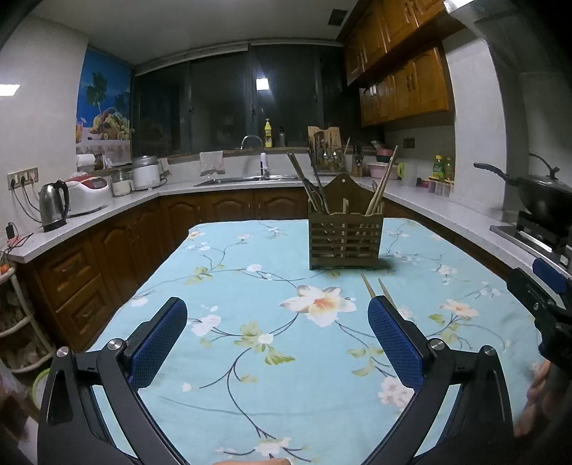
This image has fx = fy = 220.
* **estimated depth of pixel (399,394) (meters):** 0.16
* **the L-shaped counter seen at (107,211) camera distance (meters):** 0.94
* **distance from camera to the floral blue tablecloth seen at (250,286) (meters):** 0.38
